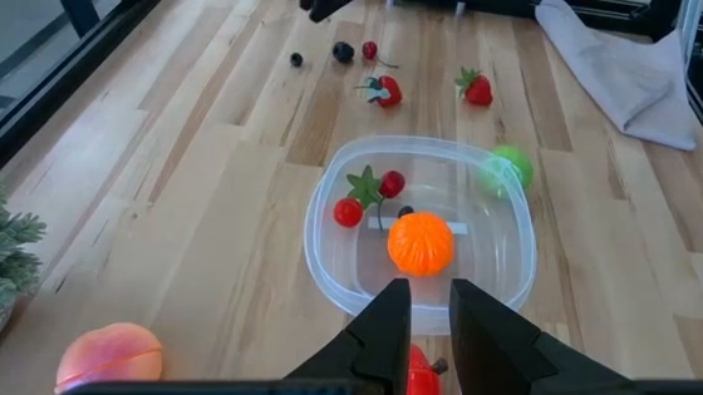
Are my finger tips less than 9 cm off from the orange fruit at 422,242? Answer in JSON. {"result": false}
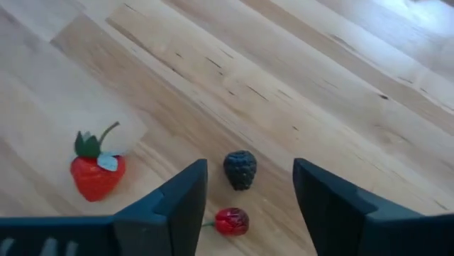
Are my finger tips less than 6 cm off from the blackberry at 241,169? Answer in JSON. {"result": true}
